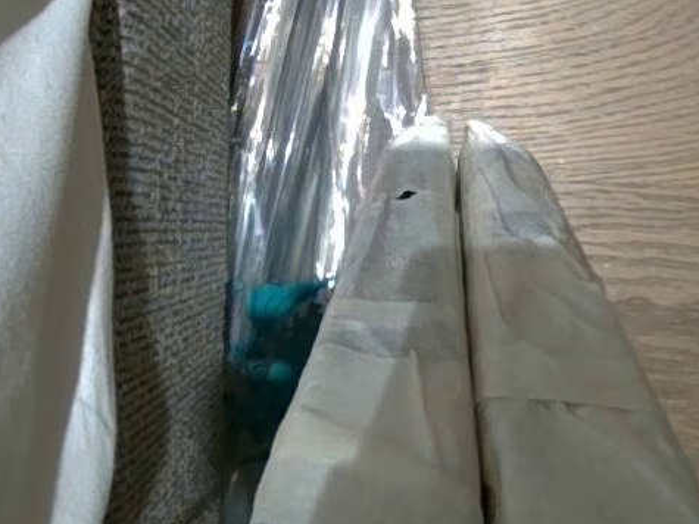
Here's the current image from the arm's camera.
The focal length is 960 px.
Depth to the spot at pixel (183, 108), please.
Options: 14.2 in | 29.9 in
14.2 in
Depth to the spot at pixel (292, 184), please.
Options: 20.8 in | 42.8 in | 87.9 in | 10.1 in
20.8 in
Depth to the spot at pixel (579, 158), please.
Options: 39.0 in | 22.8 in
22.8 in
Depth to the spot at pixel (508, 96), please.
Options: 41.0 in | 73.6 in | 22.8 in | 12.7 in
22.8 in
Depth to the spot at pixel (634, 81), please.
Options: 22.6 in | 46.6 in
22.6 in
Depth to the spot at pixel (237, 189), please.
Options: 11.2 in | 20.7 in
20.7 in
